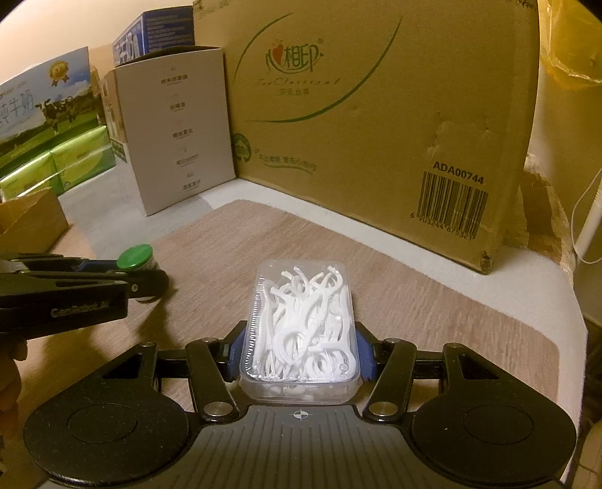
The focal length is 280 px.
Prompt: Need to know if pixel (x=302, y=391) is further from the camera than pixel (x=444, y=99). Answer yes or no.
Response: no

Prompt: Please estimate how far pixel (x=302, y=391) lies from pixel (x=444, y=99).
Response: 196 mm

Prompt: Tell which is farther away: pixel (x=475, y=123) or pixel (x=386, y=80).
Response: pixel (x=386, y=80)

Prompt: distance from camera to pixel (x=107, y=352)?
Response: 153 mm

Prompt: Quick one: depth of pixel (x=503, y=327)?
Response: 157 mm

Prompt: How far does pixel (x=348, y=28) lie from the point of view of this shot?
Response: 161 mm

